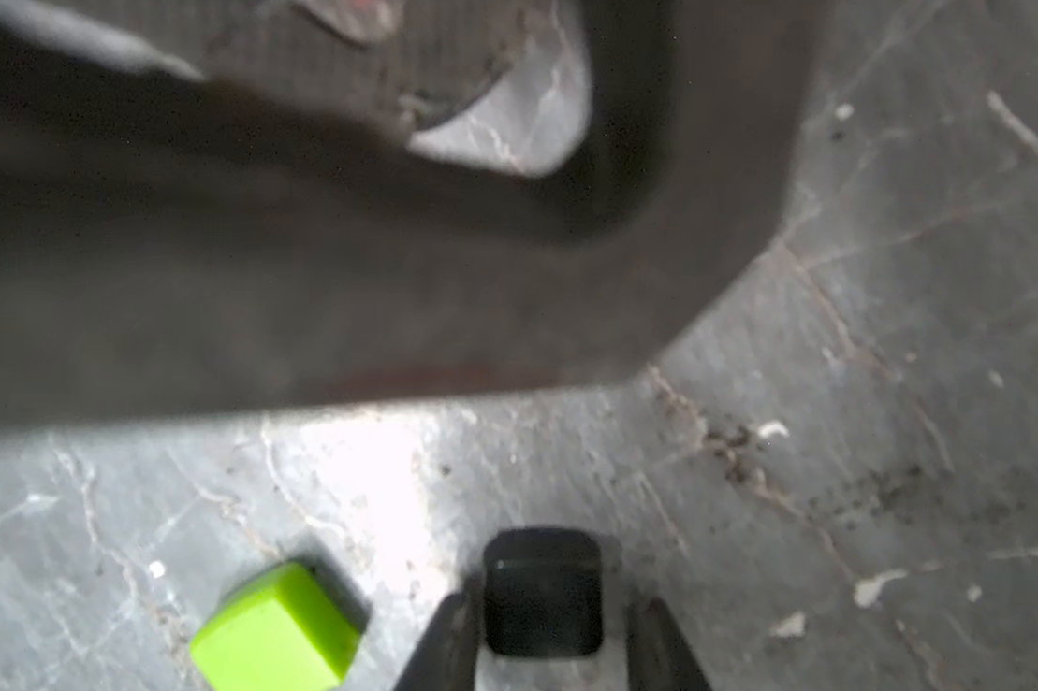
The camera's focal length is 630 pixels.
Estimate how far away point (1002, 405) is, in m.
0.09
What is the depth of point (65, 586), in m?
0.10
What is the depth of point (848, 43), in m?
0.08
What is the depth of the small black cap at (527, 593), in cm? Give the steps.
Actual size ≈ 1.7 cm
Opposite edges: (484, 594), (600, 592)
Size in the image = √((600 - 484)² + (594 - 592)²) = 116 px
Depth = focal length · actual size / size in the image = 630 · 1.7 / 116 = 9.2 cm
